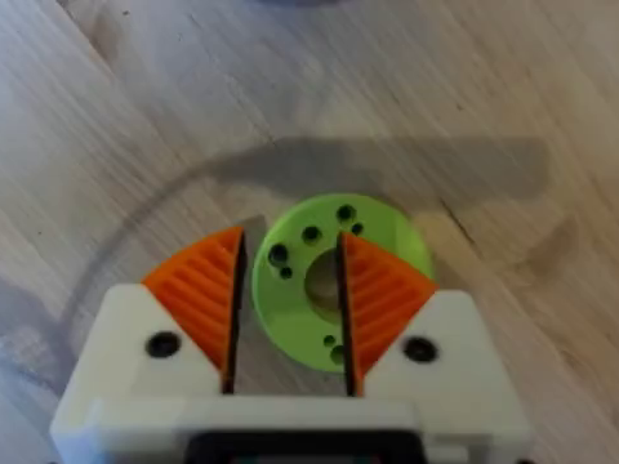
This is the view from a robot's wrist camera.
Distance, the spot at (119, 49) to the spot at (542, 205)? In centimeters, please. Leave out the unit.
22.7
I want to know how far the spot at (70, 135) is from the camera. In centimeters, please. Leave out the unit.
23.2
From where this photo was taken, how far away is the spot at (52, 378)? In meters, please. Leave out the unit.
0.249
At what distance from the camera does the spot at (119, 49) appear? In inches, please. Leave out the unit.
8.9
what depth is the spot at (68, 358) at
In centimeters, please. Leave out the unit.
24.8
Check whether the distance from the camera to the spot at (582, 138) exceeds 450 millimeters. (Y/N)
N
